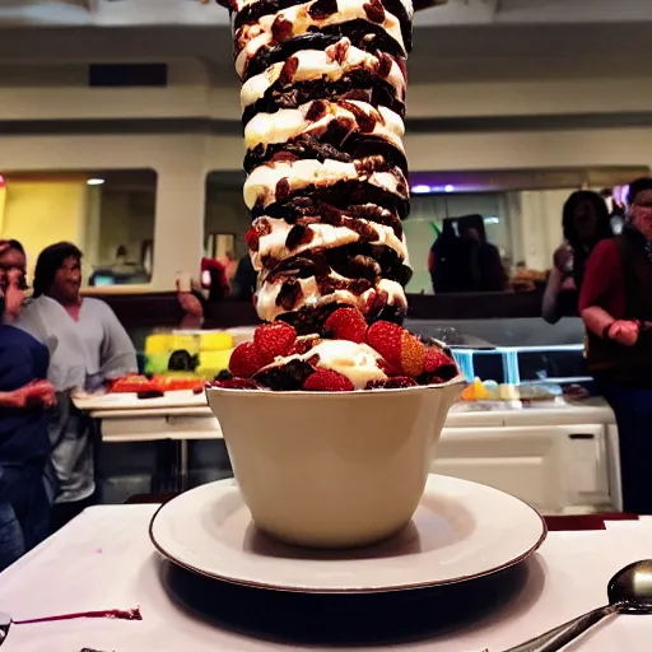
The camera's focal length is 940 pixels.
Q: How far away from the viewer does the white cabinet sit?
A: around 14.5 feet
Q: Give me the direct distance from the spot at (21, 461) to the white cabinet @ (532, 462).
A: around 7.8 feet
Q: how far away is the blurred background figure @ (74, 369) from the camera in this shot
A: around 15.0 feet
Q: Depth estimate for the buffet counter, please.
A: around 14.3 feet
